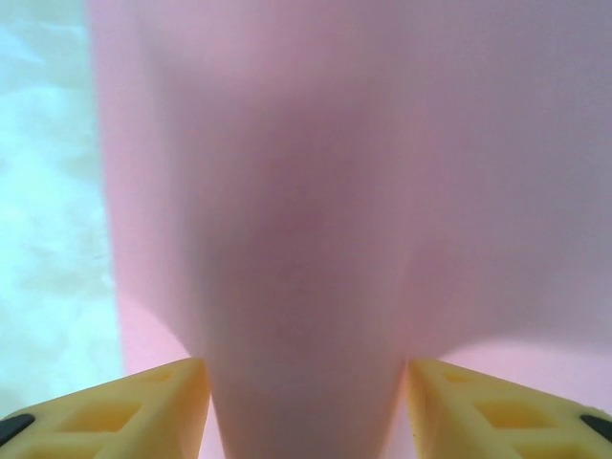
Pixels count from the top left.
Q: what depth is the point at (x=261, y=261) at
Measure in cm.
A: 10 cm
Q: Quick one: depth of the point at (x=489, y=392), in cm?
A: 7 cm
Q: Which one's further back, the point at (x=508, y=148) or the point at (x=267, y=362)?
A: the point at (x=267, y=362)
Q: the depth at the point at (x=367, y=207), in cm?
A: 9 cm
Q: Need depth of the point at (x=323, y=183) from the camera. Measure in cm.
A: 9 cm
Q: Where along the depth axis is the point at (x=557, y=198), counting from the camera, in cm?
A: 9 cm
